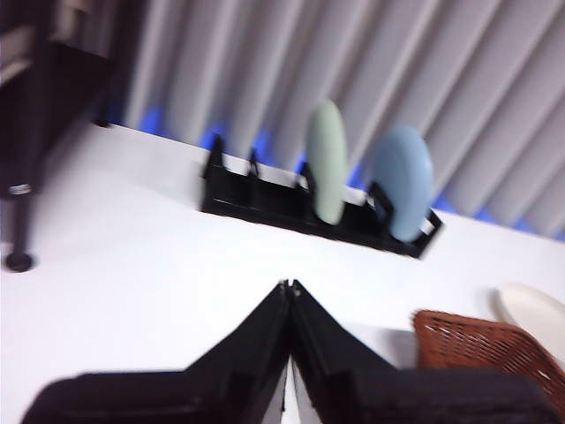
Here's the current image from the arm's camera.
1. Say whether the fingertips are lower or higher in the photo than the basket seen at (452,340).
Higher.
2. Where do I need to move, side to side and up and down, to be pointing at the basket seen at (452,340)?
Right 186 mm / down 225 mm.
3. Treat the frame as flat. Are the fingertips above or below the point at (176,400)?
Above.
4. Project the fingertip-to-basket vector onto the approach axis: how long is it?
263 mm.
